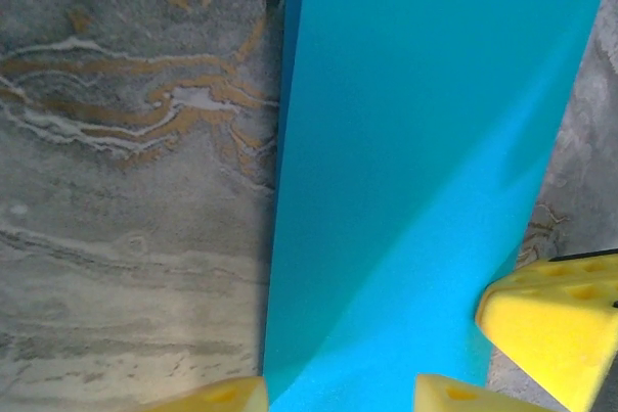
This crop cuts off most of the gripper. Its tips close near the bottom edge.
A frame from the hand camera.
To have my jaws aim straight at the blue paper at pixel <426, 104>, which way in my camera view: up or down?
Up
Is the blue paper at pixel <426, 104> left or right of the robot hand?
Right
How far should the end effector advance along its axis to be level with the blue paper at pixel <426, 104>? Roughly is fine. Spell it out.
Three centimetres
